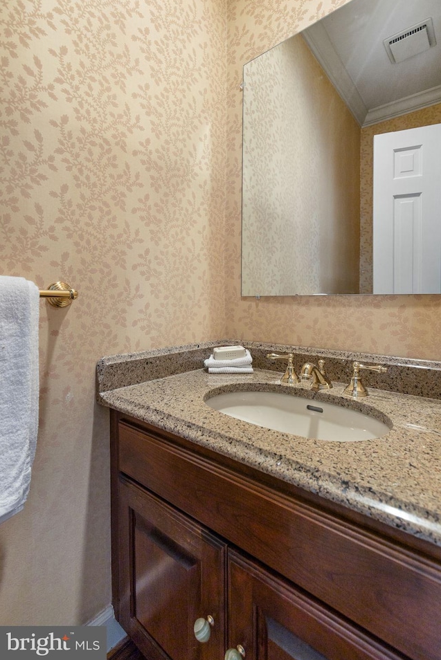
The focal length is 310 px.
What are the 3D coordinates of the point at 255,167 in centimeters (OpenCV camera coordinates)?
(13, -61, 117)

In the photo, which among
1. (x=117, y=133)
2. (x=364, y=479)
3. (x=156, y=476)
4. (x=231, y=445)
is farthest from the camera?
(x=117, y=133)

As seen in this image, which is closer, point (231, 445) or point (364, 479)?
point (364, 479)

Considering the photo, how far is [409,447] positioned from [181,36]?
1.36 metres

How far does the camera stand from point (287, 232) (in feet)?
3.62

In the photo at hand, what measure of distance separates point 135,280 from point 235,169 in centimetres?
65

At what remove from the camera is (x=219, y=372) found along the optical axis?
3.50 ft

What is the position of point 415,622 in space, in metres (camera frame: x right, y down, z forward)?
(0.24, 0.36, 0.38)

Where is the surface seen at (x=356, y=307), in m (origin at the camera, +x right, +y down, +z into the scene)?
(0.41, -0.07, 0.95)

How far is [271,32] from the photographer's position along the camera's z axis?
1086mm

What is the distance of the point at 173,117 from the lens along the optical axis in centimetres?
101

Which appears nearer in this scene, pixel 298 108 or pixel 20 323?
pixel 20 323

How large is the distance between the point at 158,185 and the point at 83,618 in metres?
1.28

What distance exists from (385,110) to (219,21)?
2.61 ft

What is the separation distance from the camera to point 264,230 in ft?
3.81

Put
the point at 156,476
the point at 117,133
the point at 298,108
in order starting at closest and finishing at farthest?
the point at 156,476, the point at 117,133, the point at 298,108

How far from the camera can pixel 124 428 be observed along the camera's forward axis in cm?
82

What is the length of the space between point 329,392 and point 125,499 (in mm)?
623

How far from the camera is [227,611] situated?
582 millimetres

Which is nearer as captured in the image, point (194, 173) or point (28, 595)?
point (28, 595)

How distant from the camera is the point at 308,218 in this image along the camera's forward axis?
40.9 inches

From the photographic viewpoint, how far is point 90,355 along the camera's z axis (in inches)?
33.1

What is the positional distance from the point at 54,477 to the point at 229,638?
0.53 metres
